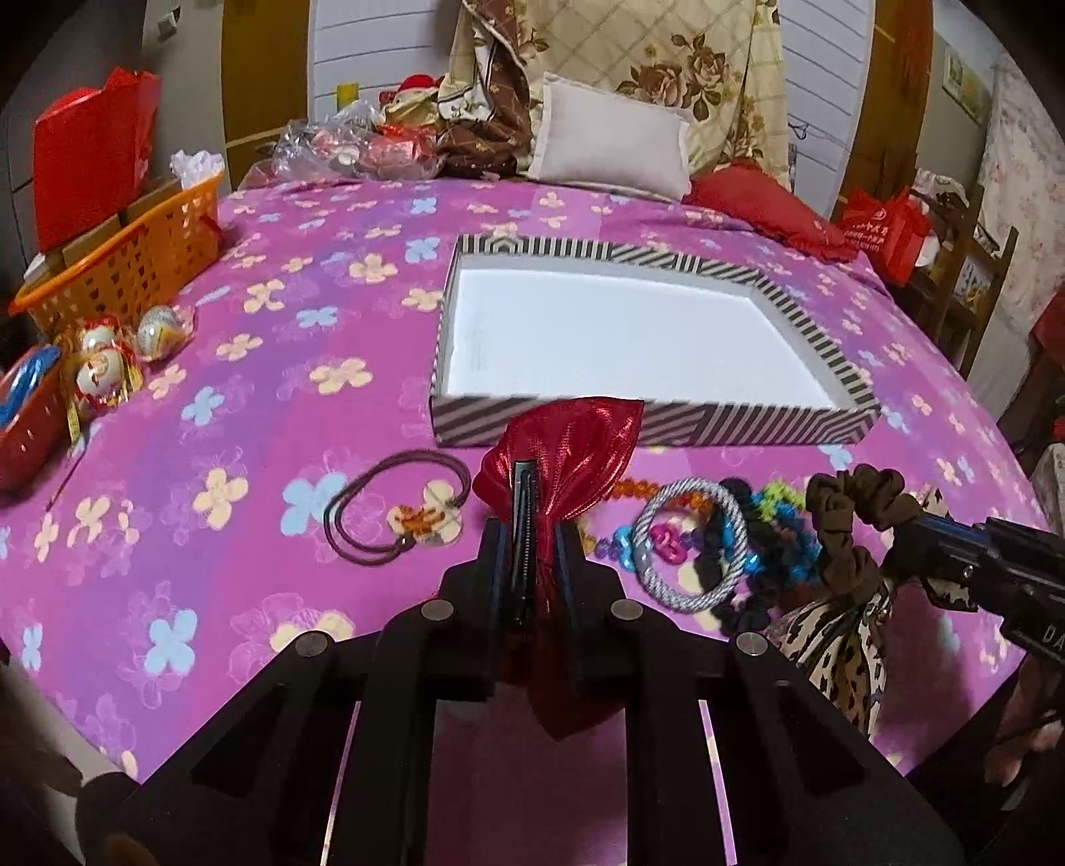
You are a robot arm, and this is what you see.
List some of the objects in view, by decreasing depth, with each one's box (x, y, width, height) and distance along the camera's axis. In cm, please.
- white pillow: [527, 73, 165, 128], 79.9 cm
- red pillow: [684, 163, 173, 99], 72.2 cm
- striped box: [429, 235, 452, 212], 20.6 cm
- colorful beaded bracelet: [578, 477, 136, 87], 18.6 cm
- brown hair tie: [323, 450, 148, 117], 17.4 cm
- black scrunchie: [694, 478, 95, 159], 16.3 cm
- brown hair tie: [806, 464, 116, 142], 11.7 cm

